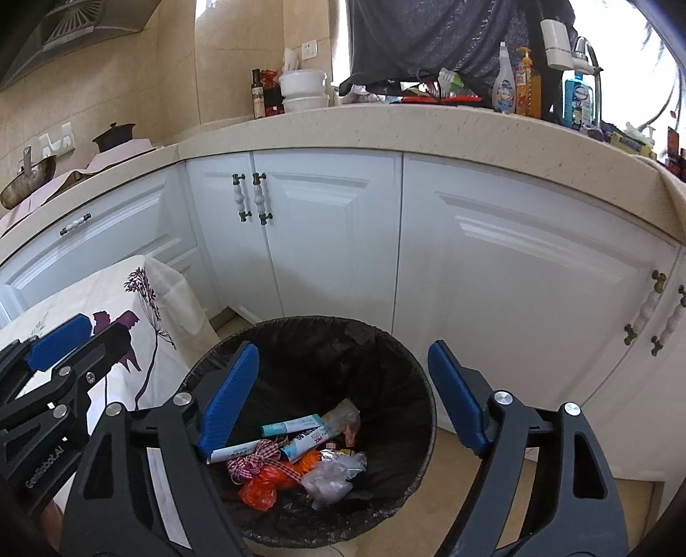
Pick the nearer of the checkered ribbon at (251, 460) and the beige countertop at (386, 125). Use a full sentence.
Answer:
When the checkered ribbon at (251, 460) and the beige countertop at (386, 125) are compared by distance to the camera, the closer is the checkered ribbon.
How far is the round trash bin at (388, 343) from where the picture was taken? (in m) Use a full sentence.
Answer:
The depth at the round trash bin at (388, 343) is 0.295 m.
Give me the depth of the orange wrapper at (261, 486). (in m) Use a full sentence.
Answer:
The orange wrapper at (261, 486) is at a depth of 0.220 m.
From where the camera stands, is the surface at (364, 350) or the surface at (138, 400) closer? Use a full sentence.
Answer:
Of the surface at (364, 350) and the surface at (138, 400), the lower depth value goes to the surface at (138, 400).
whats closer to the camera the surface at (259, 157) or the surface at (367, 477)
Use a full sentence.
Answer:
Between the surface at (259, 157) and the surface at (367, 477), the one more in the foreground is the surface at (367, 477).
